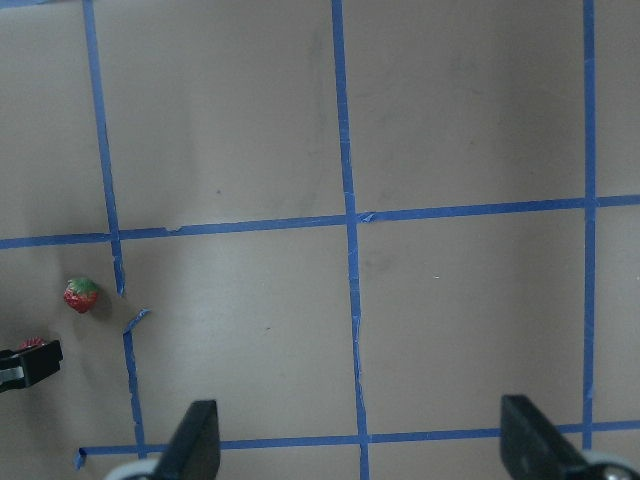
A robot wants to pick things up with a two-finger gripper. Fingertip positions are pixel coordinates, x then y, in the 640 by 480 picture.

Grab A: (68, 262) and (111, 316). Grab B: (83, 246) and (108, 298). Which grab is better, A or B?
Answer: A

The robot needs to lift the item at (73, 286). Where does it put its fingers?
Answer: [[65, 281], [105, 305]]

